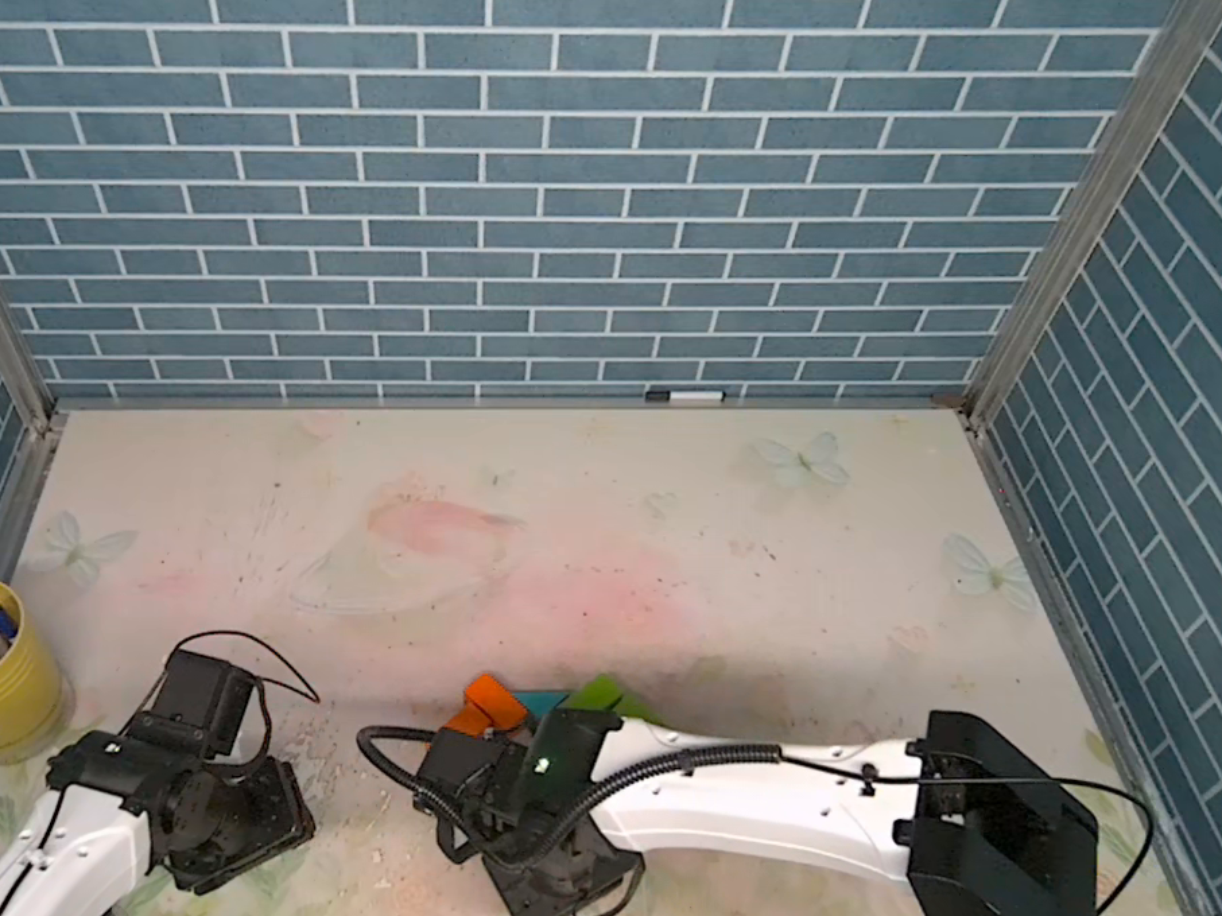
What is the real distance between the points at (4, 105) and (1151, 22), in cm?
108.7
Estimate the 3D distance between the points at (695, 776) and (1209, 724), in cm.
65.2
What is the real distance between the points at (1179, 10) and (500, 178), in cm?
63.3
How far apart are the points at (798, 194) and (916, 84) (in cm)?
14.8
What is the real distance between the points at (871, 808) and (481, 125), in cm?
73.9
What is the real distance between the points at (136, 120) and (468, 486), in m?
0.517
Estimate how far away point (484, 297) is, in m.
1.149
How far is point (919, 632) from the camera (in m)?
1.035
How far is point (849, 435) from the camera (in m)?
1.227
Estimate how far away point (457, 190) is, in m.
1.039
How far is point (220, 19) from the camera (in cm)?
90.5
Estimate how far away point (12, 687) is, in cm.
84.9
